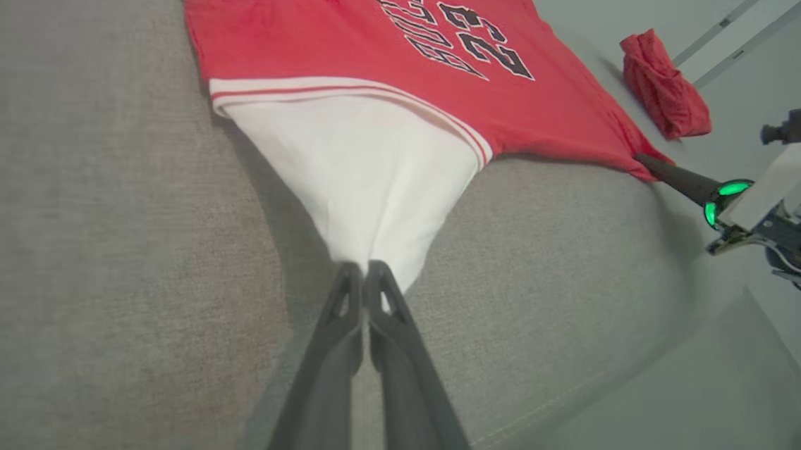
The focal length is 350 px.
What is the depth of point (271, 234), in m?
0.143
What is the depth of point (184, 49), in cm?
16.1
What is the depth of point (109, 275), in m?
0.114
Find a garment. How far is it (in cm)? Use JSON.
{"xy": [658, 84], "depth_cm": 42.3}
